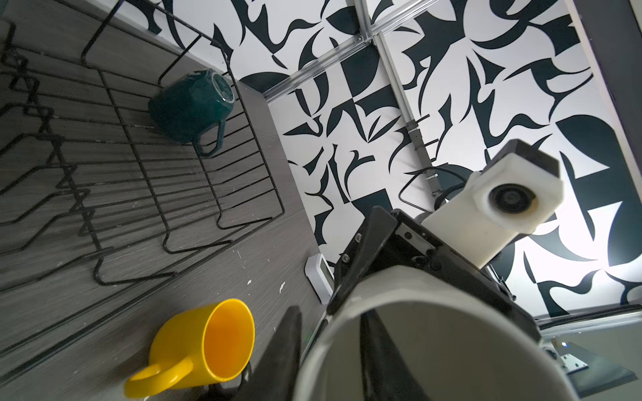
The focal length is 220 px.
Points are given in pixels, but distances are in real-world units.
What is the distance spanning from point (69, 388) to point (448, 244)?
0.368m

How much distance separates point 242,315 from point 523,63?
942 millimetres

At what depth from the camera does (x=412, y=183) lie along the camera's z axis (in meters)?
0.782

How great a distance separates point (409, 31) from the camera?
0.748 m

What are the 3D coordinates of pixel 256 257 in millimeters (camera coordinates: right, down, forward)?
(-164, 140, 506)

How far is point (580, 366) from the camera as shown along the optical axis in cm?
61.3

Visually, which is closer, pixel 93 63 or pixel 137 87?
pixel 93 63

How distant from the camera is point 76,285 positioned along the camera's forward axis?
0.237m

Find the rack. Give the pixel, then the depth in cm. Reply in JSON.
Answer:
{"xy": [156, 208], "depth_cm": 34.0}

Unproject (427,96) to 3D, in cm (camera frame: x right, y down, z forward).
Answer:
(32.8, -29.6, 74.7)

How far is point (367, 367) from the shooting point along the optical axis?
6.7 centimetres

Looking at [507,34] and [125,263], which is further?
[507,34]

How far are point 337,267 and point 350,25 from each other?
784mm

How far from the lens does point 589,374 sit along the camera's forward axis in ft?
1.893

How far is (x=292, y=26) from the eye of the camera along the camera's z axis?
629 millimetres

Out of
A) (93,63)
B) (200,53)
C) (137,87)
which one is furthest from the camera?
(200,53)

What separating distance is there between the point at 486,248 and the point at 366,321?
0.422 feet

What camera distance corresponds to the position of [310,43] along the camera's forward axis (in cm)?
72.4
